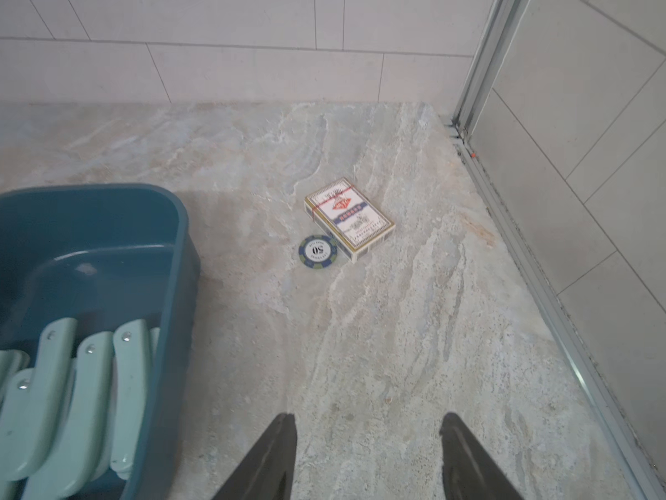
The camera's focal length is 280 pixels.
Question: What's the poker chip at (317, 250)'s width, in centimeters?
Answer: 4.1 centimeters

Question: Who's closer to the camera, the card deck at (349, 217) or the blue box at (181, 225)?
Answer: The blue box is in front.

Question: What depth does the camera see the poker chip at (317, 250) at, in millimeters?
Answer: The camera is 296 millimeters from the poker chip at (317, 250).

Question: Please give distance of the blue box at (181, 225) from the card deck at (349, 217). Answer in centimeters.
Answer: Looks like 15.3 centimeters.

